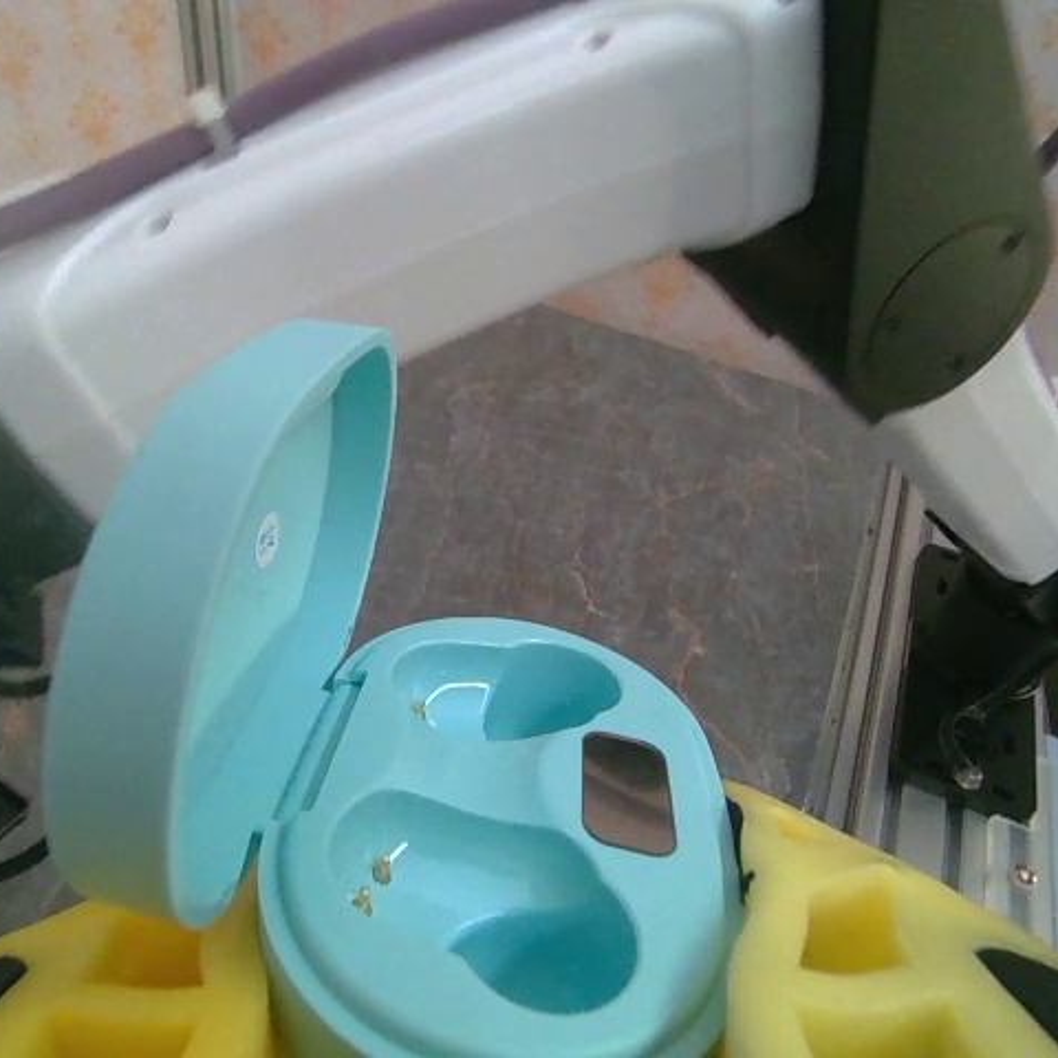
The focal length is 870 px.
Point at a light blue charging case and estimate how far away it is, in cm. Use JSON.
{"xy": [448, 913], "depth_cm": 7.0}
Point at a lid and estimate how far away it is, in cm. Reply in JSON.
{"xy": [228, 516], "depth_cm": 5.1}
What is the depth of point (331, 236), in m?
0.167
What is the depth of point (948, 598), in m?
0.495
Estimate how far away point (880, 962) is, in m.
0.067
